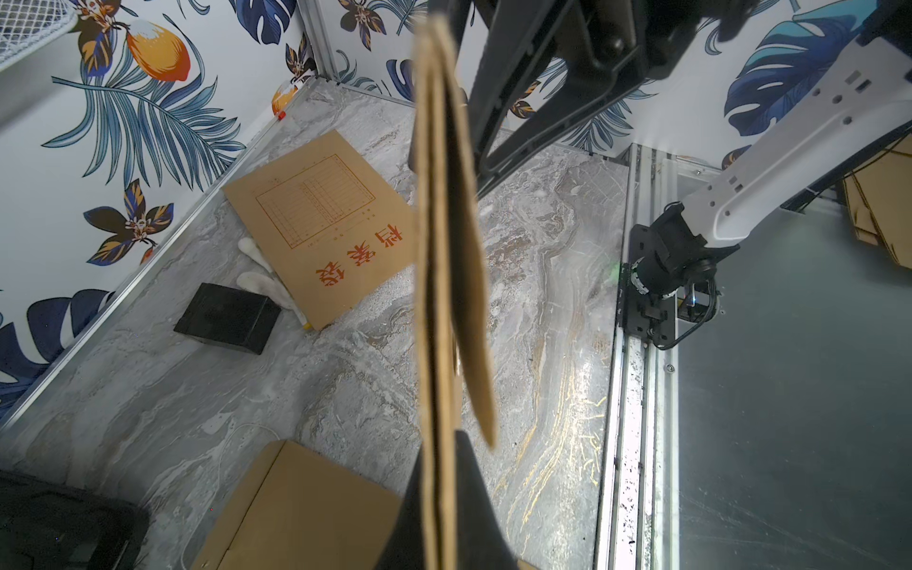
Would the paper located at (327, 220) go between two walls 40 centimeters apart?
yes
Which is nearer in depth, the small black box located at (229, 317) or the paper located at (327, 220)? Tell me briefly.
The small black box is closer.
